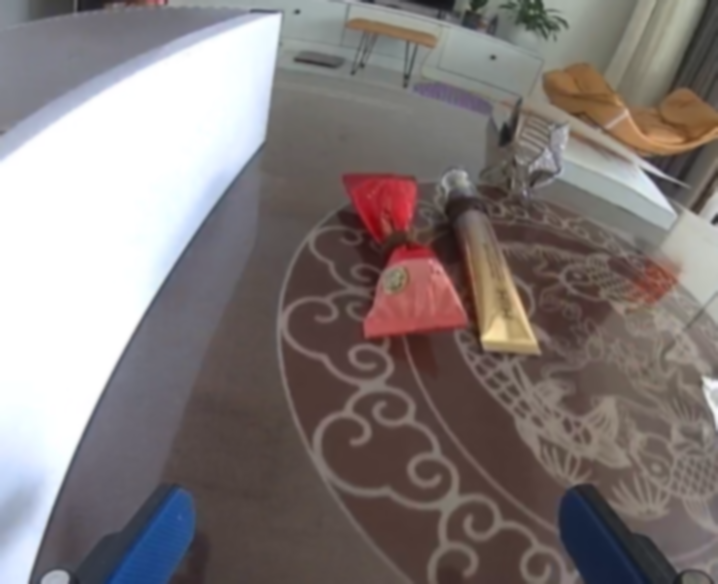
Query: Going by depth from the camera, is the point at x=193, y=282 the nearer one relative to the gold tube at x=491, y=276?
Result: yep
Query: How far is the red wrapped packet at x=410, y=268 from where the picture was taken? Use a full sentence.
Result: The depth of the red wrapped packet at x=410, y=268 is 18.8 cm.
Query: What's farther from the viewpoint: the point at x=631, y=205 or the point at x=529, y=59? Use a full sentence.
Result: Of the point at x=631, y=205 and the point at x=529, y=59, the one farther from the camera is the point at x=529, y=59.
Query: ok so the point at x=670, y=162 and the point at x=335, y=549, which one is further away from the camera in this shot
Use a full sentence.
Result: Between the point at x=670, y=162 and the point at x=335, y=549, the more distant from the lens is the point at x=670, y=162.
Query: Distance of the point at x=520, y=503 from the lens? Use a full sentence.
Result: The point at x=520, y=503 lies at roughly 14.3 cm from the camera.
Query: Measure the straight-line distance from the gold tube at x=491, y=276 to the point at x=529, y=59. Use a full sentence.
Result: Measured in 3D, the distance from the gold tube at x=491, y=276 to the point at x=529, y=59 is 273.4 cm.
